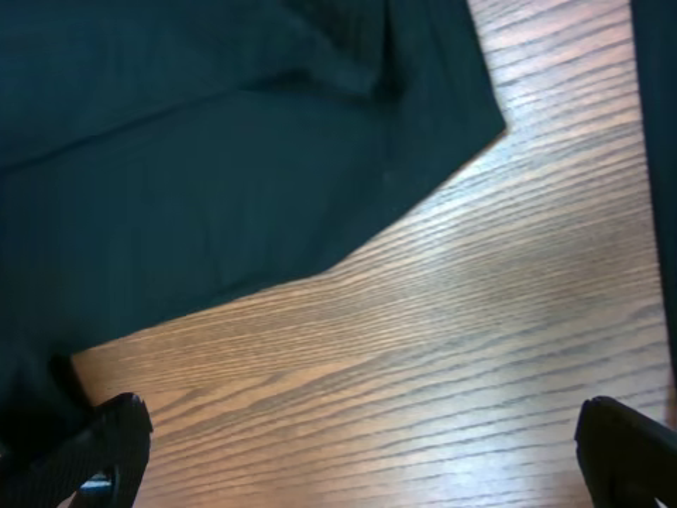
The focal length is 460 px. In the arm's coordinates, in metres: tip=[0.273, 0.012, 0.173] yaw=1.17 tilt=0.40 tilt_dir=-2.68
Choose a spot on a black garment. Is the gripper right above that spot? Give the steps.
Black garment: at (177, 146)
Spot straight below the gripper: (460, 261)
Error right in the picture ≈ -0.196 m
Error up in the picture ≈ 0.069 m
Picture right, in the arm's axes = (cos(yaw), sin(yaw)) = (cos(1.17), sin(1.17)) = (0.390, 0.921)
Picture up, in the arm's axes = (-sin(yaw), cos(yaw)) = (-0.921, 0.390)
Move = error right · picture right + error up · picture up = -0.196 · (0.390, 0.921) + 0.069 · (-0.921, 0.390) = (-0.140, -0.154) m
Goal = tip + move = (0.273, 0.012) + (-0.140, -0.154) = (0.133, -0.142) m
Length of the move = √((-0.140)² + (-0.154)²) = 0.208 m
Lined up (within 0.02 m)? 0.208 ≥ 0.02, so no
